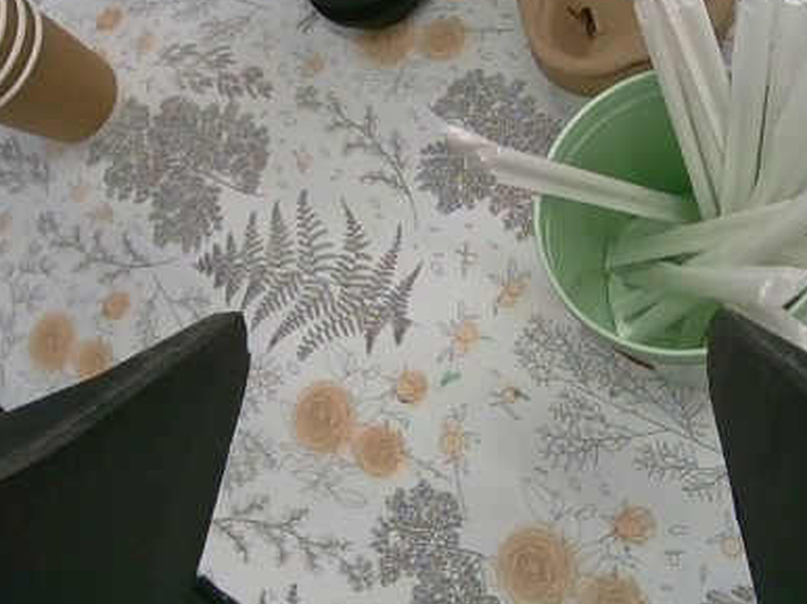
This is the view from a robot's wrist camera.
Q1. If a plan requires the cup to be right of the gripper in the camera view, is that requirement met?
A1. Yes

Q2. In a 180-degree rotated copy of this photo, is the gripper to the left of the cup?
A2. No

